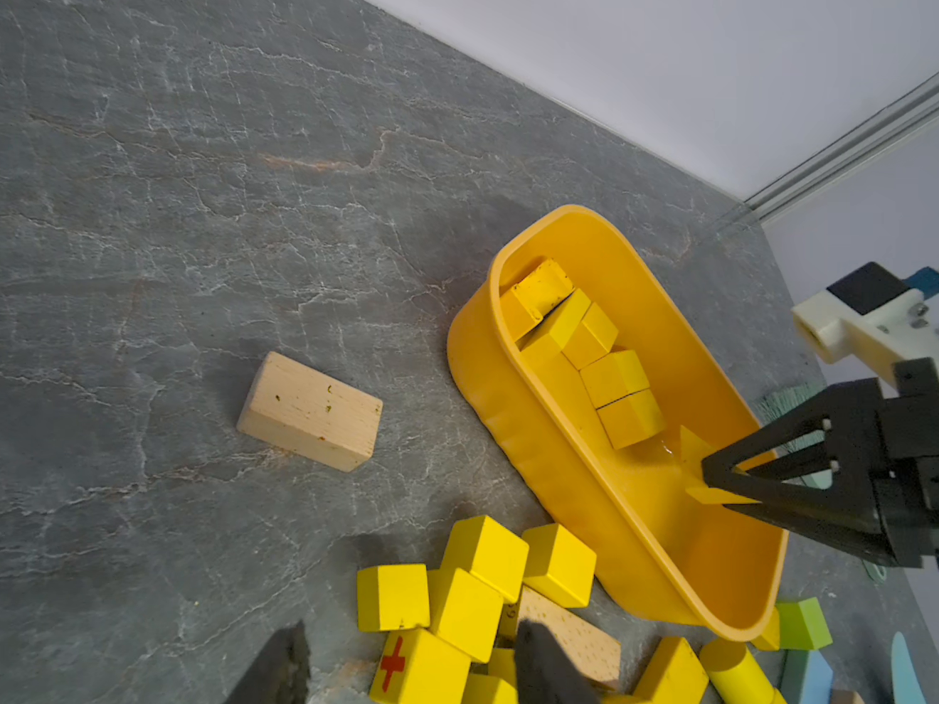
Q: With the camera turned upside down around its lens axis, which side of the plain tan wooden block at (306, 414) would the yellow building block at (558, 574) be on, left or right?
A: Left.
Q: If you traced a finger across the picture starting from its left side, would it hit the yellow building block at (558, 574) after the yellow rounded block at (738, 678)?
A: No.
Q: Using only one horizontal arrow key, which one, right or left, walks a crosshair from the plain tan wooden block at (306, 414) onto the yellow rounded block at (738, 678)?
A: Right.
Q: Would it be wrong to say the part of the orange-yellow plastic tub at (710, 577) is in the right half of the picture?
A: No.
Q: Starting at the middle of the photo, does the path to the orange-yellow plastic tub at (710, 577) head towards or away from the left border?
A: Away from.
